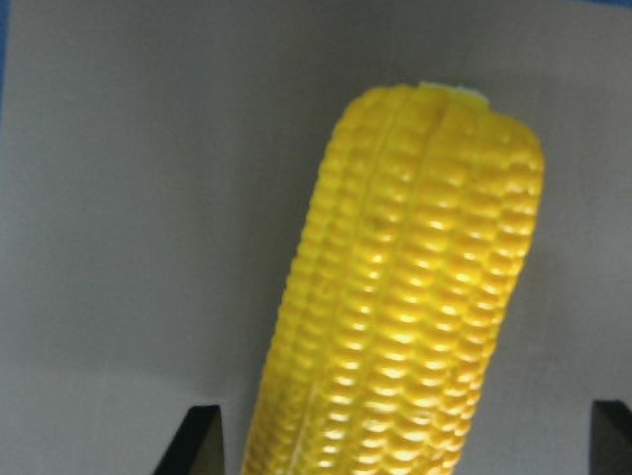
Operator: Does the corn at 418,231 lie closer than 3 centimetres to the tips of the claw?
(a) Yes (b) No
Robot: (b)
